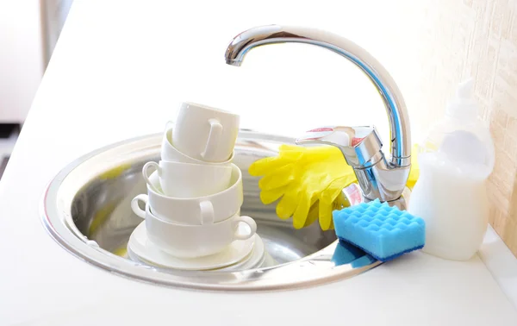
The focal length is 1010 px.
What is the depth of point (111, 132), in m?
1.413
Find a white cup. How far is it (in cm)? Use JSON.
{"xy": [196, 235], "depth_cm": 114.1}
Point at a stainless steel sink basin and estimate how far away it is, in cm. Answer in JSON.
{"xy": [111, 221], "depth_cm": 132.7}
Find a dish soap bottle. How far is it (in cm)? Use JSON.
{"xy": [454, 179], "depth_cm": 103.5}
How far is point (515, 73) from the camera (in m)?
1.030
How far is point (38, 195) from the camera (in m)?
1.205
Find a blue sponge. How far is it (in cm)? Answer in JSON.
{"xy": [380, 229], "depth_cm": 106.0}
